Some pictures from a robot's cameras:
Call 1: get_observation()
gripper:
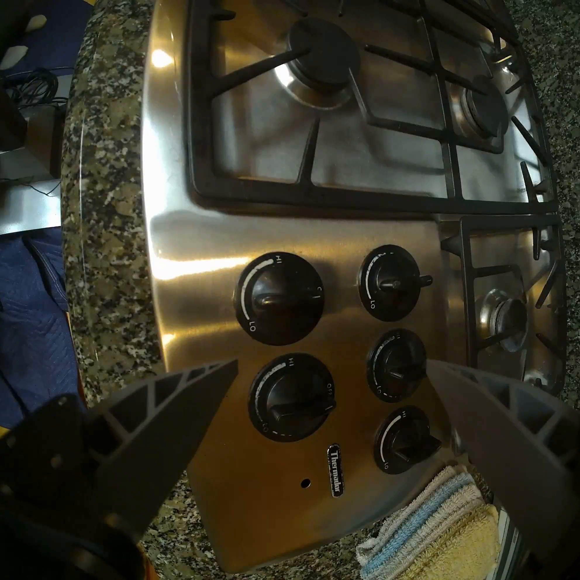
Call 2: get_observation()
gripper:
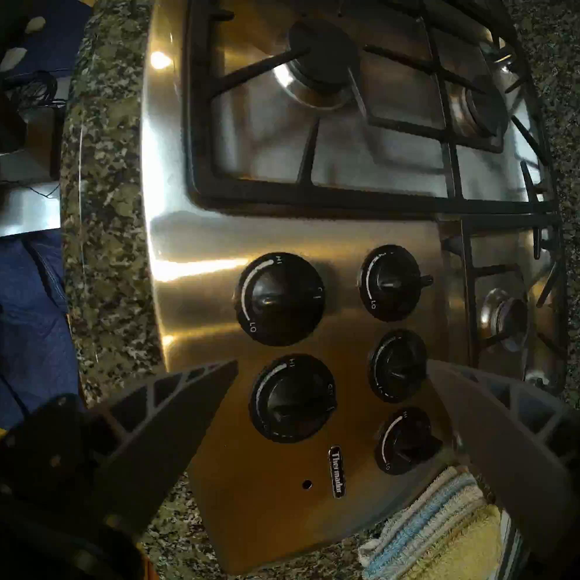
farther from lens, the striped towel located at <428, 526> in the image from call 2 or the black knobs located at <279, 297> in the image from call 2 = striped towel
